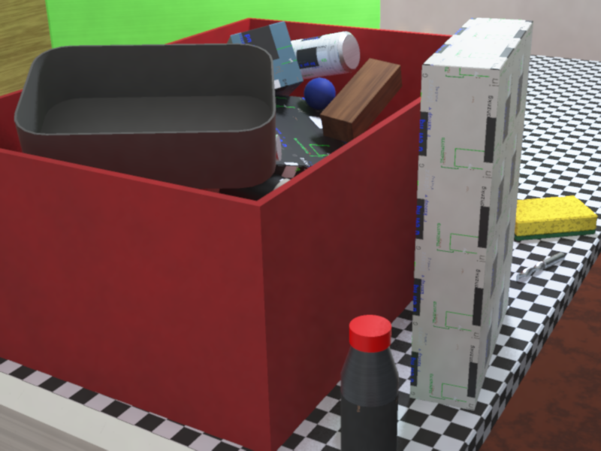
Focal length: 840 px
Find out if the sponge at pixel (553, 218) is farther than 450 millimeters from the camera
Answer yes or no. yes
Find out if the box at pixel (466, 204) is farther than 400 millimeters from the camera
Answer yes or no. yes
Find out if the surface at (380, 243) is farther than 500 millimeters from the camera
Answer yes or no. yes
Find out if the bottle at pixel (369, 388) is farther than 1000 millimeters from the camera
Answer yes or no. no
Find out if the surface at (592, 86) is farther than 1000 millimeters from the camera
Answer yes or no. yes
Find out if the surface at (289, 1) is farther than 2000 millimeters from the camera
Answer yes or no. no
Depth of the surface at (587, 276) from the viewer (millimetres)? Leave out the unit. 2295
